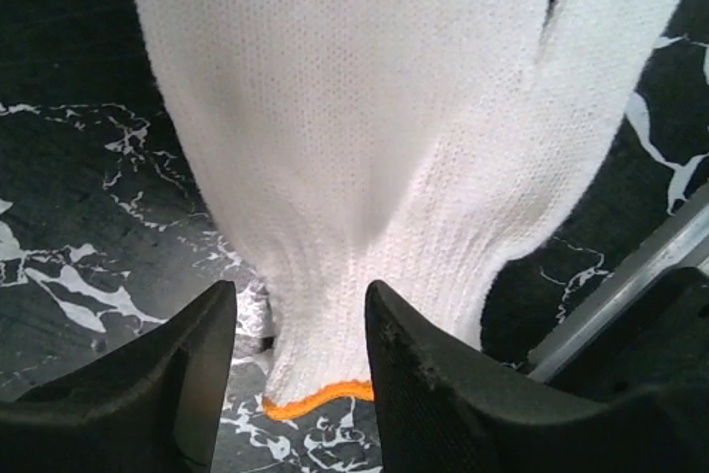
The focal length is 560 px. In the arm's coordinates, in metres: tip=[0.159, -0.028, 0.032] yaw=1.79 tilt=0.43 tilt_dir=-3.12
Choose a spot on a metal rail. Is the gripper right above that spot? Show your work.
Metal rail: at (635, 276)
Where the gripper would land: (298, 276)
Gap right in the image ≈ 0.120 m
Gap up in the image ≈ -0.019 m
Image right, in the arm's axes = (cos(yaw), sin(yaw)) = (cos(1.79), sin(1.79)) = (-0.217, 0.976)
Image up, in the arm's axes = (-sin(yaw), cos(yaw)) = (-0.976, -0.217)
Move = gap right × image right + gap up × image up = 0.120 × (-0.217, 0.976) + (-0.019) × (-0.976, -0.217) = (-0.007, 0.121) m
New position = tip + move = (0.159, -0.028) + (-0.007, 0.121) = (0.152, 0.093) m
Distance to move = √((-0.007)² + 0.121²) = 0.121 m
Lined up (within 0.02 m)? 0.121 ≥ 0.02, so no
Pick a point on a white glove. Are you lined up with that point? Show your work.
White glove: at (353, 88)
Where the gripper would land: (298, 276)
Gap right in the image ≈ 0.014 m
Gap up in the image ≈ 0.050 m
Image right, in the arm's axes = (cos(yaw), sin(yaw)) = (cos(1.79), sin(1.79)) = (-0.217, 0.976)
Image up, in the arm's axes = (-sin(yaw), cos(yaw)) = (-0.976, -0.217)
Move = gap right × image right + gap up × image up = 0.014 × (-0.217, 0.976) + 0.050 × (-0.976, -0.217) = (-0.052, 0.003) m
New position = tip + move = (0.159, -0.028) + (-0.052, 0.003) = (0.107, -0.025) m
Distance to move = √((-0.052)² + 0.003²) = 0.052 m
Lined up (within 0.02 m)? 0.052 ≥ 0.02, so no
